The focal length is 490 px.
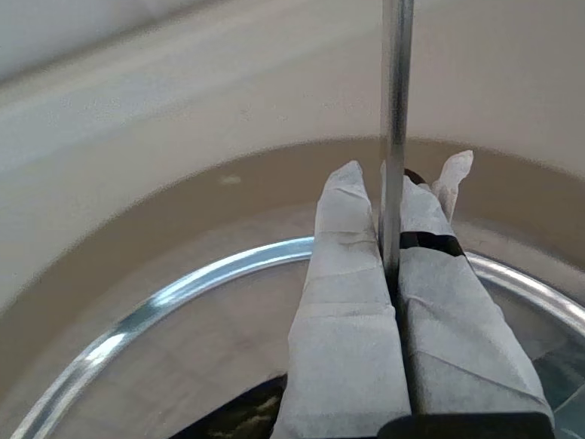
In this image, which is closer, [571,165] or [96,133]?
[571,165]

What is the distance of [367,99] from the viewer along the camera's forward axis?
0.20m

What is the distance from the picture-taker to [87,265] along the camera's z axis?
0.20 metres

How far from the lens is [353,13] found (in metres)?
0.21

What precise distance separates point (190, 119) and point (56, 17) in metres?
0.07

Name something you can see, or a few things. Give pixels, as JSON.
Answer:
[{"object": "thin steel ladle handle", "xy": [398, 42]}]

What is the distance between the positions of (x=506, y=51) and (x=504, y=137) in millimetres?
43

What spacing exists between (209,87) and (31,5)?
0.249 ft

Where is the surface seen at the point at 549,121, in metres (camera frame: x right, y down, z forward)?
(0.097, -0.037, 0.174)

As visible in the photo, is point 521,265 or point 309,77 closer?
point 521,265

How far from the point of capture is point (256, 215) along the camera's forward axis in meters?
0.19

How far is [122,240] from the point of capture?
19.8 cm

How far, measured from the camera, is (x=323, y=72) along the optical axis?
0.698 ft

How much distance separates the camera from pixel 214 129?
0.21 m

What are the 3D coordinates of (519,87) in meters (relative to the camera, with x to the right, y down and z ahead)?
(0.090, -0.052, 0.183)

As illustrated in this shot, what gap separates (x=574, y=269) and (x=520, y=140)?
5.4cm

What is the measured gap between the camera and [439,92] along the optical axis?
0.19m
